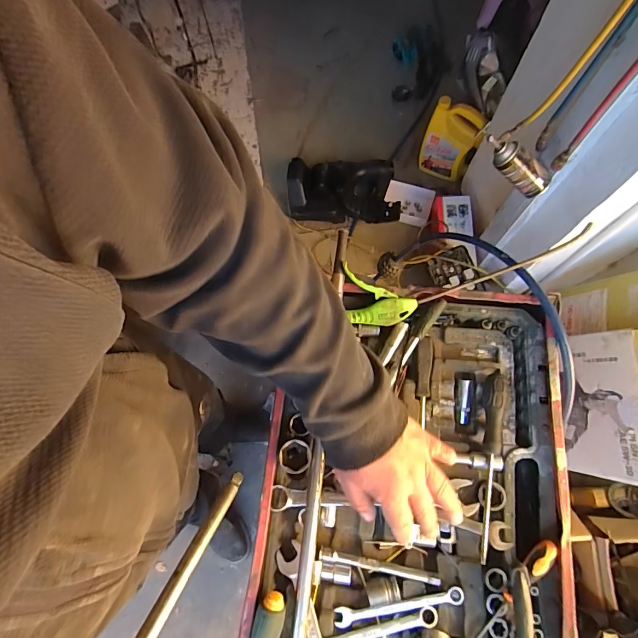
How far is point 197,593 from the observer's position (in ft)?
3.84

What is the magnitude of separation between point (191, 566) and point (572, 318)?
3.608ft

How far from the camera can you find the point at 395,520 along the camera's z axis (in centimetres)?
41.1

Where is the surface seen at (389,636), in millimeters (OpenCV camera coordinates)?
(86, 387, 470)

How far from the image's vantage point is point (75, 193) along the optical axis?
17.8 cm

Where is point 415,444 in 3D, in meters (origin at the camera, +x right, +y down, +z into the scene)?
(0.105, 0.136, 0.419)

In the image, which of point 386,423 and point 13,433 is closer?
point 13,433

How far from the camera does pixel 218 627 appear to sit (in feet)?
3.71

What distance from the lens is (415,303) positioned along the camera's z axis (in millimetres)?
540

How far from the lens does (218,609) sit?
1147 mm

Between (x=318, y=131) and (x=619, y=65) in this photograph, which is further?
(x=318, y=131)

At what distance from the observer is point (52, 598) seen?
233 mm

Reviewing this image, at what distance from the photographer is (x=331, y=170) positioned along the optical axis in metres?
1.36

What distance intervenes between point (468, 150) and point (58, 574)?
4.974 feet

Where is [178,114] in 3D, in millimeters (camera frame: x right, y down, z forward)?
(-84, -123, 231)

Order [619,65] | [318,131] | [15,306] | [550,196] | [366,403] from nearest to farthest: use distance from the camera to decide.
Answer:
[15,306], [366,403], [619,65], [550,196], [318,131]

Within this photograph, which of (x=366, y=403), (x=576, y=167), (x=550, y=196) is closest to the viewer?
(x=366, y=403)

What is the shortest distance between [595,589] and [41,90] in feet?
4.30

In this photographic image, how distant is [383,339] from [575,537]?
841 mm

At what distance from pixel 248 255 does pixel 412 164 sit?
1395mm

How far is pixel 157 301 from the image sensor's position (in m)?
0.30

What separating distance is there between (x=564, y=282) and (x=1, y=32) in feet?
4.67

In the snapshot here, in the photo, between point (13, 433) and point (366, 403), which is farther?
point (366, 403)
